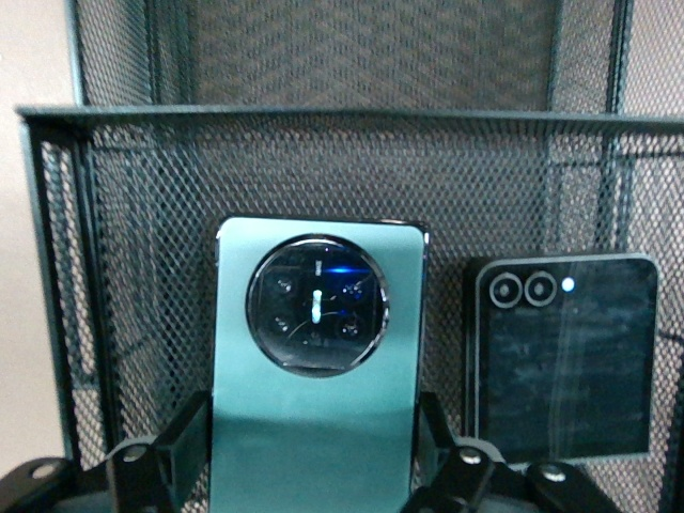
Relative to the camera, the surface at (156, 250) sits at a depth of 20cm.
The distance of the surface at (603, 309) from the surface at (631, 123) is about 8cm.
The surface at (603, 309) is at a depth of 17cm.
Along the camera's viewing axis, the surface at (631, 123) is 14cm out.
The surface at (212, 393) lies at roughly 14cm from the camera.
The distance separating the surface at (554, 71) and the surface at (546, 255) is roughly 18cm.
